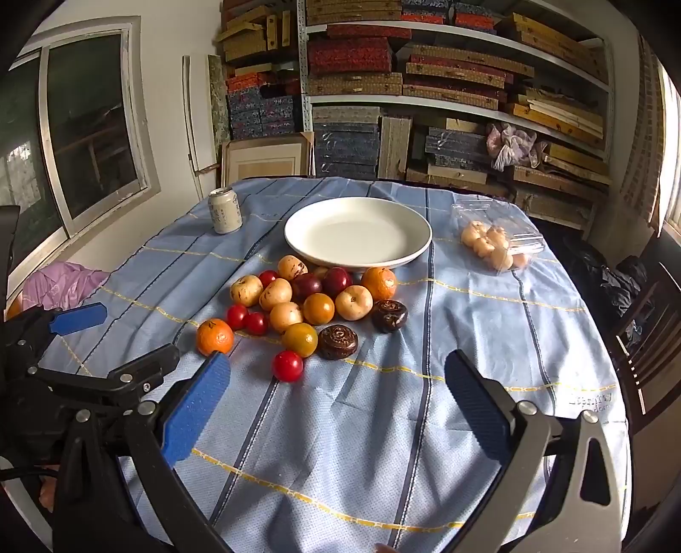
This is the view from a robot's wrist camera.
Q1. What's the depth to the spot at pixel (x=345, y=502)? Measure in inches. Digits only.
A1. 6.1

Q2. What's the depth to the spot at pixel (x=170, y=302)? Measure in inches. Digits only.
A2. 13.7

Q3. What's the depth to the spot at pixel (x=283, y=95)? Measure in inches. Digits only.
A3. 56.2

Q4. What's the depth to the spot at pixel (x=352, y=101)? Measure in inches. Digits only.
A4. 47.8

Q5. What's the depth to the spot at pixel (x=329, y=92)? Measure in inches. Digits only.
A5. 47.4

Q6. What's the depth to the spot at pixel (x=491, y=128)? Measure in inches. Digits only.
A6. 43.4

